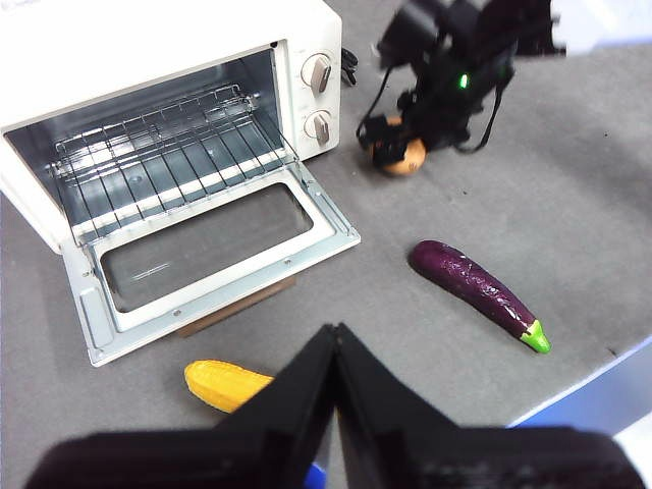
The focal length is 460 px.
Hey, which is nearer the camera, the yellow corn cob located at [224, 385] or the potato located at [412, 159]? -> the yellow corn cob
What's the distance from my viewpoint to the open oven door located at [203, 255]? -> 55.5cm
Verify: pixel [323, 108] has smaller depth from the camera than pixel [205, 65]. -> no
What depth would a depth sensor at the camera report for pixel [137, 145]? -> 60.0cm
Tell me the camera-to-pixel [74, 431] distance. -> 44.5cm
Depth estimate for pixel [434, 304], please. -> 51.6cm
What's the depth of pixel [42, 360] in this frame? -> 48.4cm
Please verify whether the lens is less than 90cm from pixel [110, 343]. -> yes
